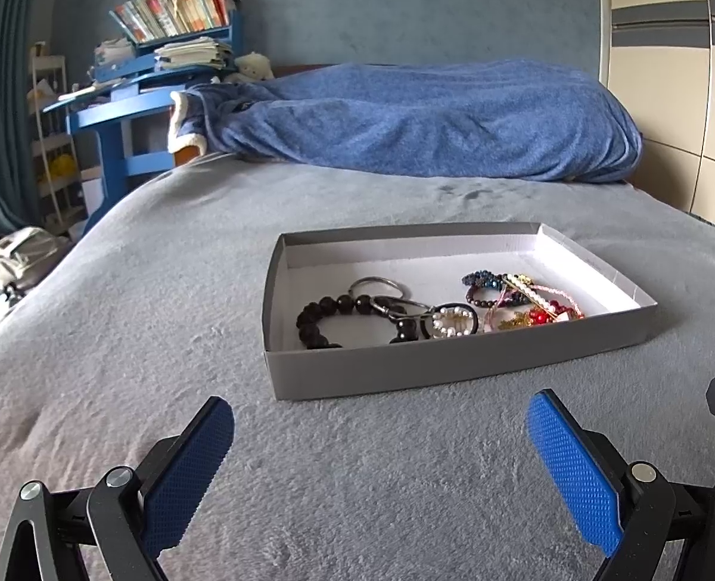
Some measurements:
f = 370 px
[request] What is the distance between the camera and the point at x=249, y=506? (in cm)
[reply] 14.2 cm
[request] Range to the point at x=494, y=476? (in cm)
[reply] 15.4 cm
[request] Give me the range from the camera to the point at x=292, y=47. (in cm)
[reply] 144.0 cm
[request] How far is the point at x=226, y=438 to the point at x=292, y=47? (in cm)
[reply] 180.8 cm
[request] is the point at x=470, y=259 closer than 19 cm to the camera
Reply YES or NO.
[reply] NO
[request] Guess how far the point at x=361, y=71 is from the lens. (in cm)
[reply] 107.7 cm
